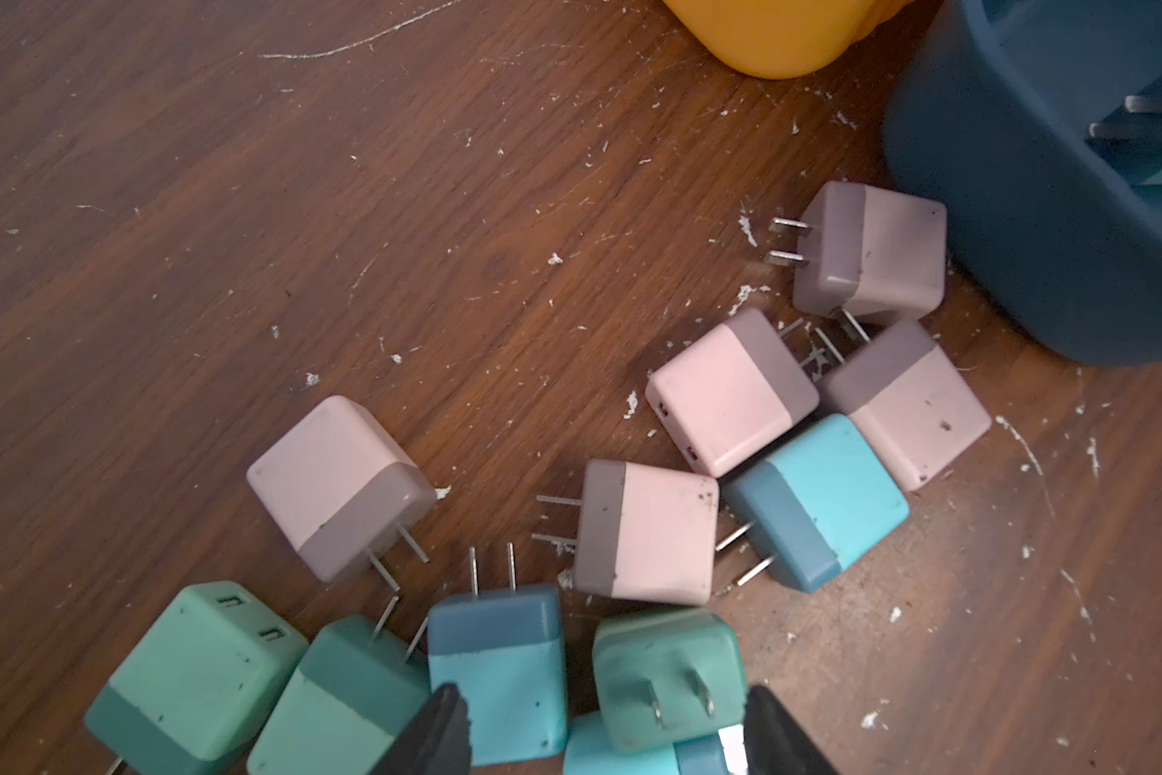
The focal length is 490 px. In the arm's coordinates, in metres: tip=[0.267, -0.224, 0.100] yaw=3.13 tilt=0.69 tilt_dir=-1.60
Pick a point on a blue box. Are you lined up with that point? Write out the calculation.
Blue box: at (492, 631)
Where the gripper would land if it went straight down: (595, 645)
Gap right in the image ≈ -0.031 m
Gap up in the image ≈ 0.001 m
Image right, in the arm's axes = (cos(yaw), sin(yaw)) = (cos(3.13), sin(3.13)) = (-1.000, 0.012)
Image up, in the arm's axes = (-sin(yaw), cos(yaw)) = (-0.012, -1.000)
Move = gap right × image right + gap up × image up = -0.031 × (-1.000, 0.012) + 0.001 × (-0.012, -1.000) = (0.031, -0.001) m
Goal = tip + move = (0.267, -0.224) + (0.031, -0.001) = (0.298, -0.225) m
Distance to move = √(0.031² + (-0.001)²) = 0.031 m
Lined up (within 0.02 m)? 0.031 ≥ 0.02, so no
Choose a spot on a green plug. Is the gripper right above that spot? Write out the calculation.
Green plug: at (666, 656)
Where the gripper would land if it went straight down: (595, 645)
Gap right in the image ≈ 0.020 m
Gap up in the image ≈ -0.003 m
Image right, in the arm's axes = (cos(yaw), sin(yaw)) = (cos(3.13), sin(3.13)) = (-1.000, 0.012)
Image up, in the arm's axes = (-sin(yaw), cos(yaw)) = (-0.012, -1.000)
Move = gap right × image right + gap up × image up = 0.020 × (-1.000, 0.012) + (-0.003) × (-0.012, -1.000) = (-0.020, 0.003) m
Goal = tip + move = (0.267, -0.224) + (-0.020, 0.003) = (0.247, -0.221) m
Distance to move = √((-0.020)² + 0.003²) = 0.02022 m
Lined up (within 0.02 m)? 0.02022 ≥ 0.02, so no
